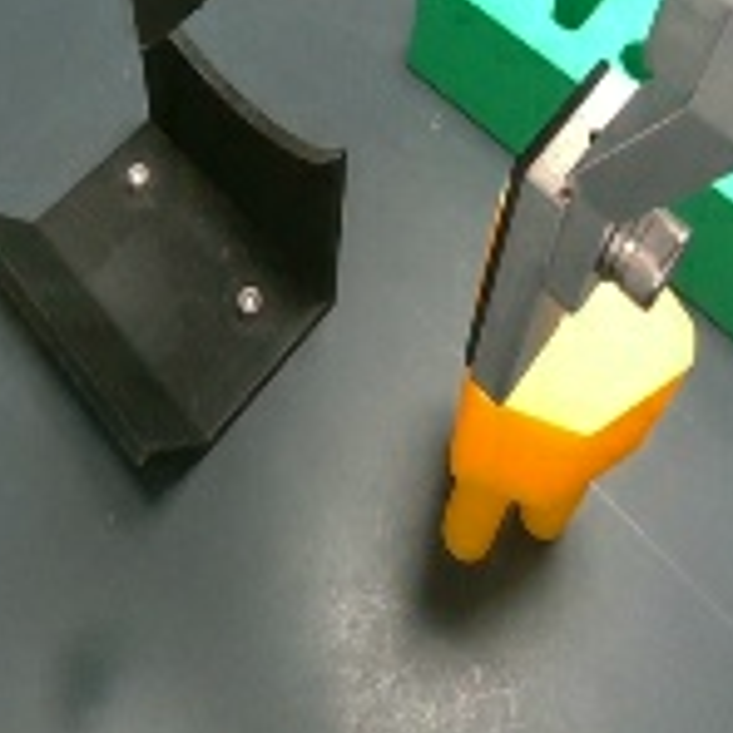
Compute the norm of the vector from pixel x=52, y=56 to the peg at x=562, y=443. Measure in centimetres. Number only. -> 31.1
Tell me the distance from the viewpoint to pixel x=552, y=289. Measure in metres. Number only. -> 0.126
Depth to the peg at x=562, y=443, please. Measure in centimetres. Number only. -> 22.0
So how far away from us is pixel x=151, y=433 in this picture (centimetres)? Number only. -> 27.8
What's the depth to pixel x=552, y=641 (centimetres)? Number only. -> 29.7
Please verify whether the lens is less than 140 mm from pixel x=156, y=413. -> No
